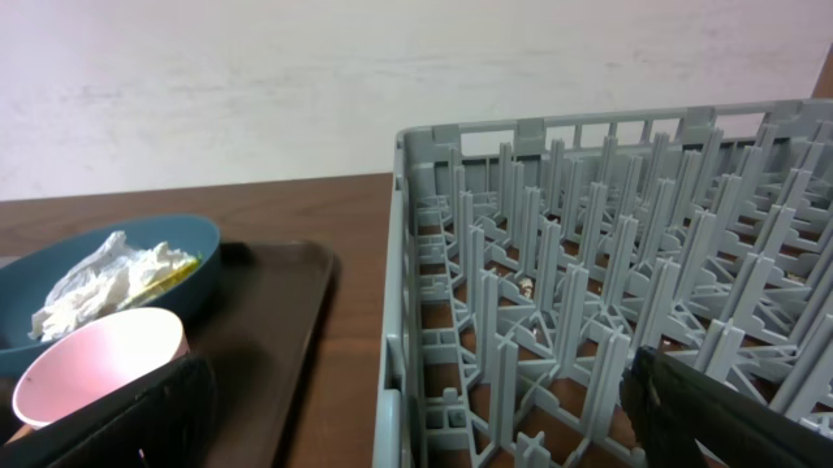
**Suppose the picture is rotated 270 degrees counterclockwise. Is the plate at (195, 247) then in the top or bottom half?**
top

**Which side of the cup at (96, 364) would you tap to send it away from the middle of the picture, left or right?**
right

